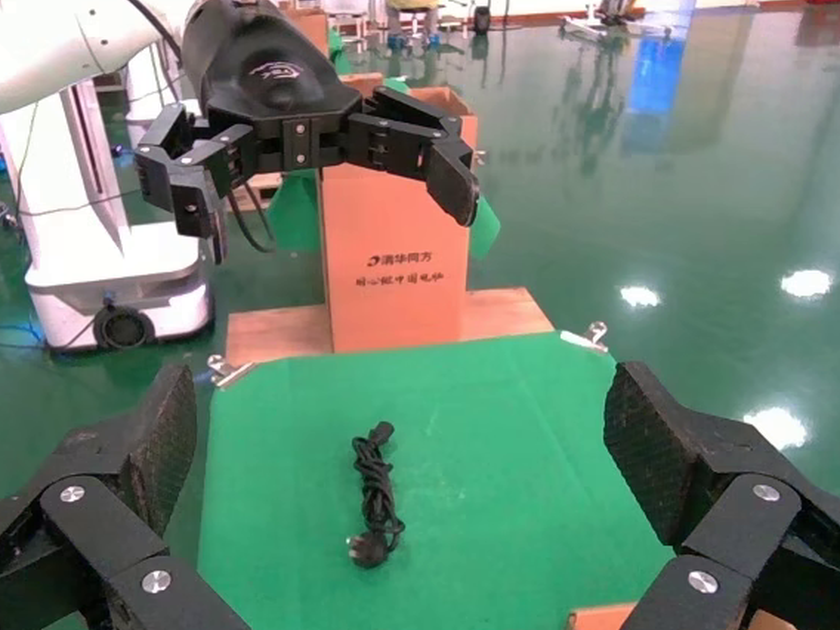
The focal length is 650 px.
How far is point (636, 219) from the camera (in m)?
2.68
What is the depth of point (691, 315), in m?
2.12
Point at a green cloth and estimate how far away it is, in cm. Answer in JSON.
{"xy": [527, 544], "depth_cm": 69.7}
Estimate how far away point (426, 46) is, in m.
5.25
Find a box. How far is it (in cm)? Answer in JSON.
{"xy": [397, 244], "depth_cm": 177.3}
